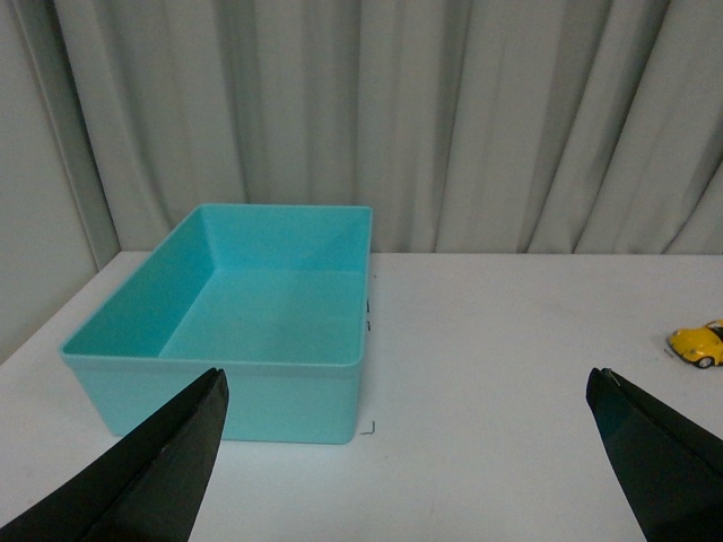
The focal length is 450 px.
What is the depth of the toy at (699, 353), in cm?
48.4
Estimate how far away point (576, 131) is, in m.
0.582
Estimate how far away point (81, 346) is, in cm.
36.8
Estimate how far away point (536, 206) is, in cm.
65.0
